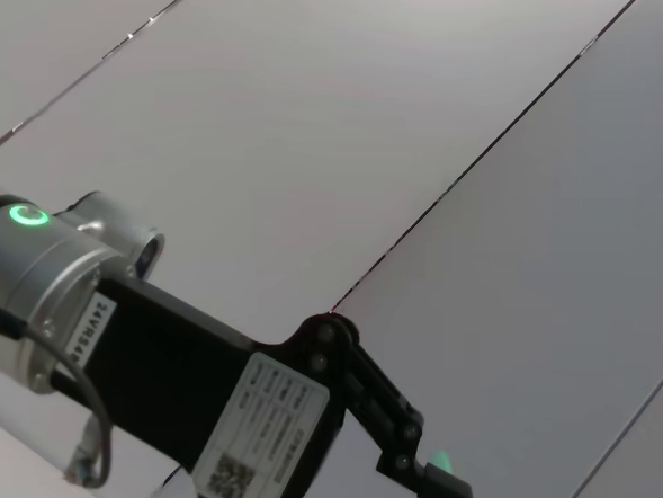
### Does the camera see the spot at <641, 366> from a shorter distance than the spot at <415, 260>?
Yes.

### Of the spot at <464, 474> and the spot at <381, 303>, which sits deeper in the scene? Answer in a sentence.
Between the spot at <464, 474> and the spot at <381, 303>, the more distant from the lens is the spot at <381, 303>.

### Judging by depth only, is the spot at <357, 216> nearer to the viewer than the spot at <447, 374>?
No.

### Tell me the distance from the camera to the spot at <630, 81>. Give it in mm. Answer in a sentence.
In camera coordinates, the spot at <630, 81> has a depth of 856 mm.

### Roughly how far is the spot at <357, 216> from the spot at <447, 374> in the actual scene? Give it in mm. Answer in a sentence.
The distance of the spot at <357, 216> from the spot at <447, 374> is about 247 mm.

